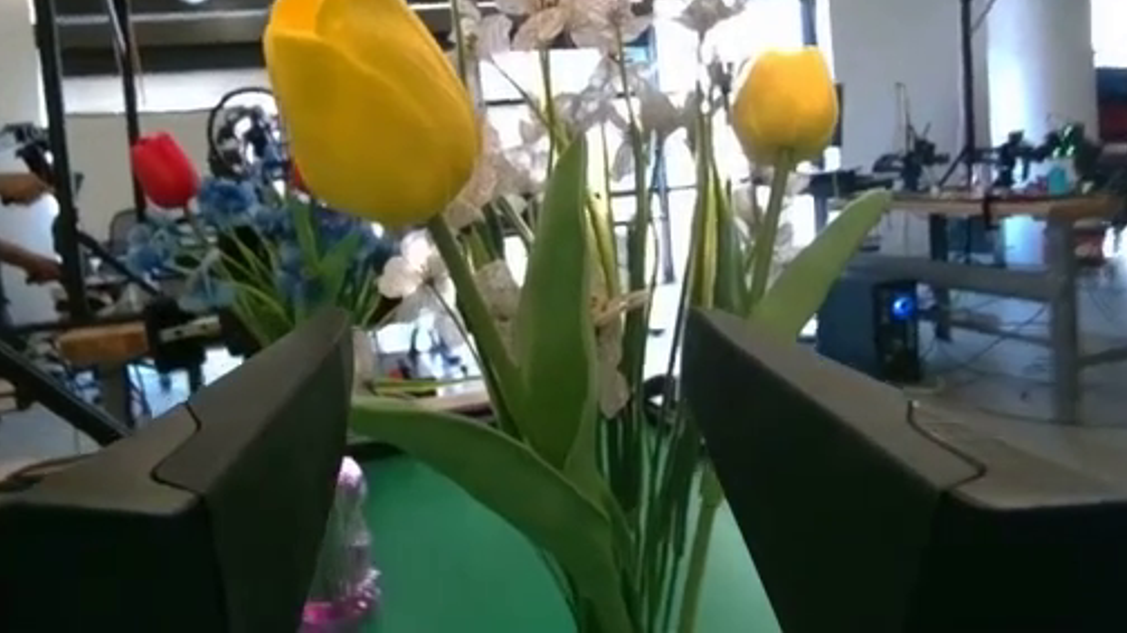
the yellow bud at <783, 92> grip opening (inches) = 1.3
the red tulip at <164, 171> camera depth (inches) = 17.8
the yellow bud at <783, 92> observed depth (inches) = 9.3
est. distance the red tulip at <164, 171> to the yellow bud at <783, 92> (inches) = 14.4
